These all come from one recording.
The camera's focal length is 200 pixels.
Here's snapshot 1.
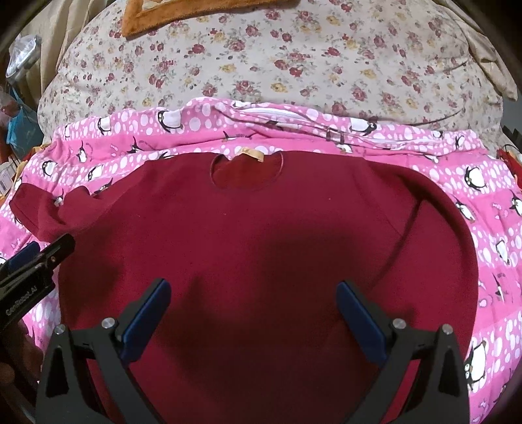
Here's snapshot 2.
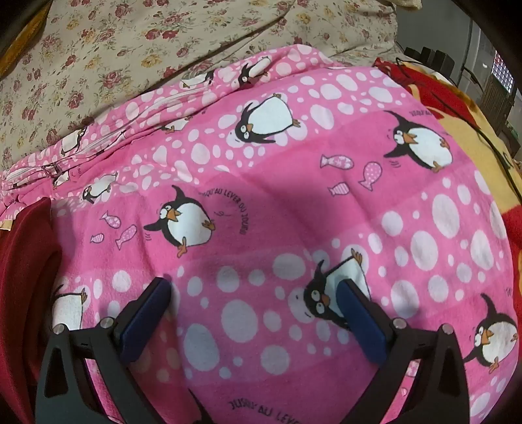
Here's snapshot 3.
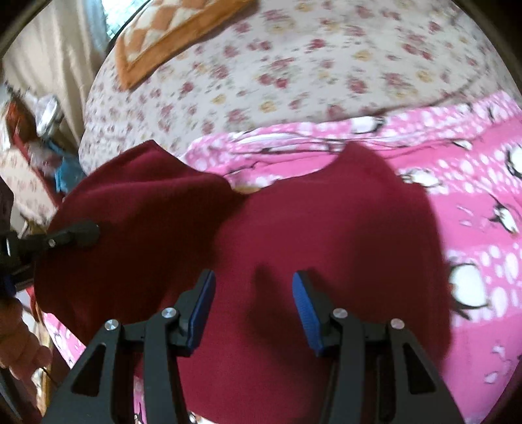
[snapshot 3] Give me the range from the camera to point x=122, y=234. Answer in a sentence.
From the lens, point x=122, y=234 is about 11.5cm away.
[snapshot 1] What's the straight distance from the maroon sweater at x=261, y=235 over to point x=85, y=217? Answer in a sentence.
The actual distance between the maroon sweater at x=261, y=235 and point x=85, y=217 is close to 21.3cm.
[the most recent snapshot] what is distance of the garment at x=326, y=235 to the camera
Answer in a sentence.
The image puts the garment at x=326, y=235 at a depth of 13.3cm.
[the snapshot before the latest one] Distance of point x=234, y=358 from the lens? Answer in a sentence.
The z-distance from the camera to point x=234, y=358 is 7.3cm.
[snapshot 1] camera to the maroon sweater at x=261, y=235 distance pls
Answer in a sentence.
Relative to the camera, the maroon sweater at x=261, y=235 sits at a depth of 16.5cm.
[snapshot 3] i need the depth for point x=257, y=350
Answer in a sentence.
In camera coordinates, point x=257, y=350 has a depth of 9.9cm.
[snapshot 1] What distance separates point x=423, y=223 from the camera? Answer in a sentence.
As far as I can tell, point x=423, y=223 is 13.0cm from the camera.
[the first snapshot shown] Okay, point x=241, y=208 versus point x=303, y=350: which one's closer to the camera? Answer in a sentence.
Of point x=241, y=208 and point x=303, y=350, the lower depth value goes to point x=303, y=350.
